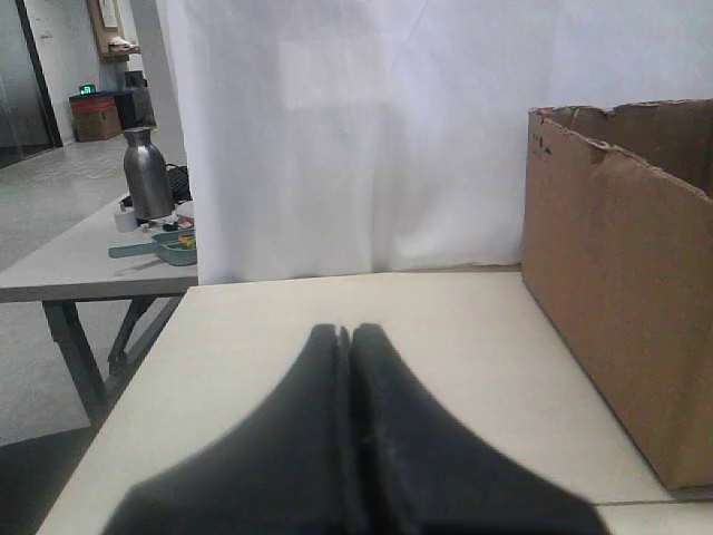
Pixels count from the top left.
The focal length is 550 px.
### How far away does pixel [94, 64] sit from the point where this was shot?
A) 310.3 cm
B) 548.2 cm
B

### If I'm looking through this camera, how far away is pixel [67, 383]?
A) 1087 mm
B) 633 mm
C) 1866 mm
C

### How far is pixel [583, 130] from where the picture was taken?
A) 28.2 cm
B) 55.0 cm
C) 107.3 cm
B

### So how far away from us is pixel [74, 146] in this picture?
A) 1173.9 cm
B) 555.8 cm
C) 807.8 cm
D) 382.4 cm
B

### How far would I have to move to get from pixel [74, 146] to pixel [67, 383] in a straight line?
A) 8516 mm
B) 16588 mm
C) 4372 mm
C

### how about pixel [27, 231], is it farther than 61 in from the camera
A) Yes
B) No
A

